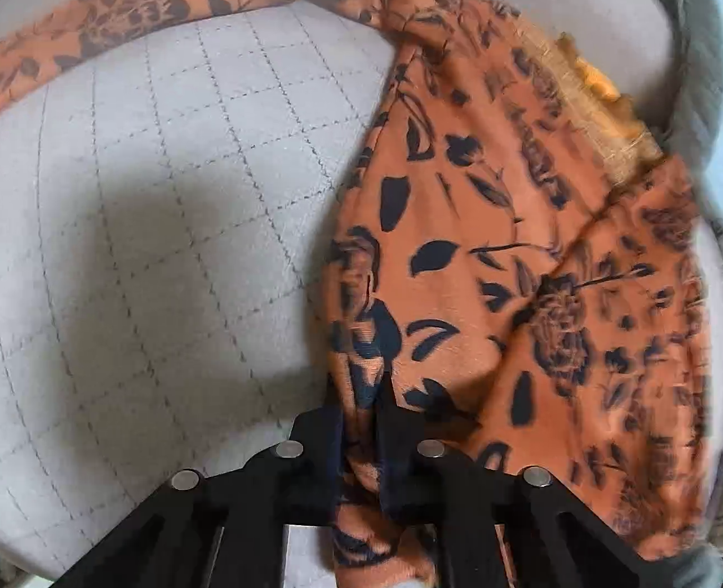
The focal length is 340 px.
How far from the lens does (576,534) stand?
0.045m

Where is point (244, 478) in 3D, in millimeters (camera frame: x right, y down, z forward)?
(-25, 40, 63)

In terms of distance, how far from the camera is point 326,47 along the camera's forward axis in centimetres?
19.3

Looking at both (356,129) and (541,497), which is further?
(356,129)

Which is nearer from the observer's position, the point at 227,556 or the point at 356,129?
the point at 227,556

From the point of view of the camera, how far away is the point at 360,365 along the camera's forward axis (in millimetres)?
110

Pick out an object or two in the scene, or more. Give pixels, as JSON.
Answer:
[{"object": "orange floral garment", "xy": [515, 272]}, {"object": "pale quilted bed", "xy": [131, 249]}]

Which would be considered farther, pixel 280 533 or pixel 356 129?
pixel 356 129

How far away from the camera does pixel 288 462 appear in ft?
0.230

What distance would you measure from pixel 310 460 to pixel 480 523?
41 millimetres

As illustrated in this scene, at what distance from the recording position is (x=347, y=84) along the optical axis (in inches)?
7.43

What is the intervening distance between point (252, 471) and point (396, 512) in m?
0.033

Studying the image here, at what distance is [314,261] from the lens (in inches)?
6.10

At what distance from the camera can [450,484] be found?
0.062m

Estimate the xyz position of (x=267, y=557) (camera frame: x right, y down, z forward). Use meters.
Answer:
(-0.015, 0.044, 0.043)

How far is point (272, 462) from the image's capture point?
7.0 cm

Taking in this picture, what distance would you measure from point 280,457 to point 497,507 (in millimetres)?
50
